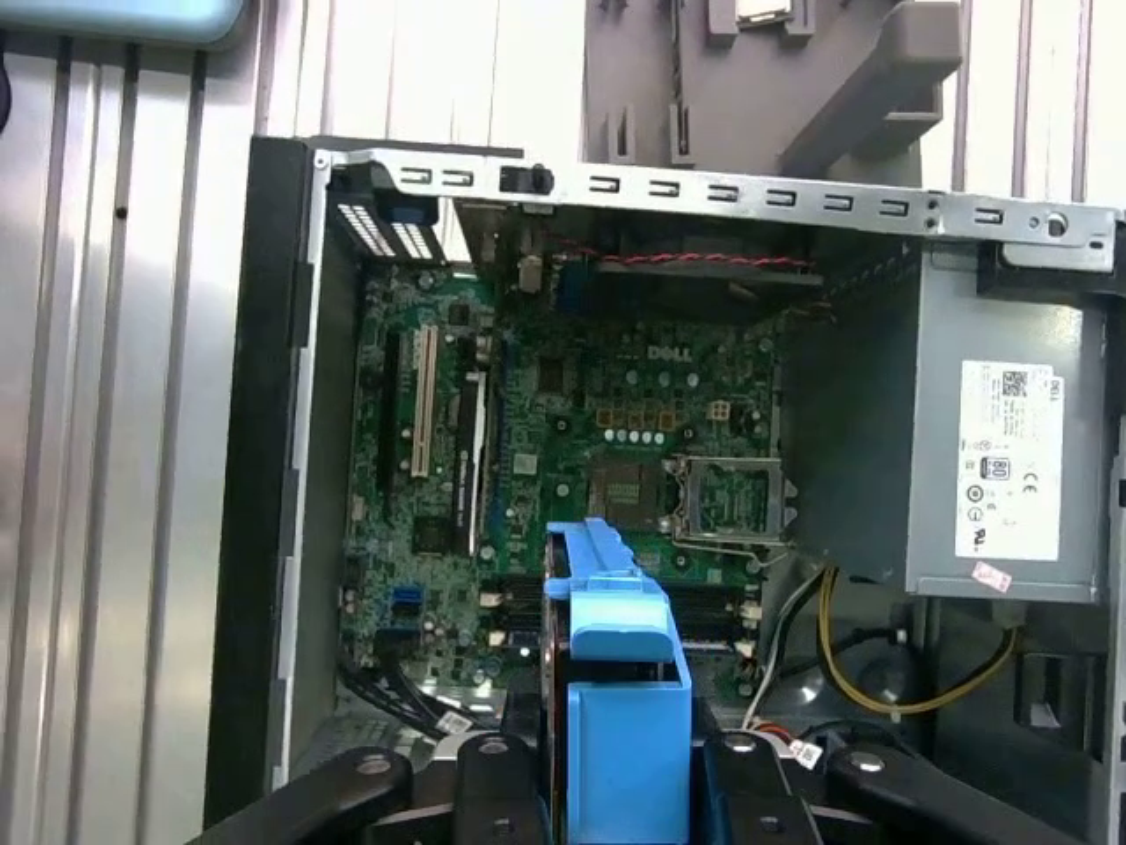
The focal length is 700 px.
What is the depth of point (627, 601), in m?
0.132
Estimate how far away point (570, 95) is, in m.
0.433
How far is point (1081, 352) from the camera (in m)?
0.277
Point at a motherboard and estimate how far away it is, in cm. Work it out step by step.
Position in the image: (518, 412)
Edge pixels: (353, 466), (788, 491)
Size in pixels = √((788 − 353)² + (491 − 466)²) = 436 px
Physical size ≈ 24.7 cm
Distance = focal length × physical size / size in pixels = 700 × 24.7 / 436 = 39.7 cm
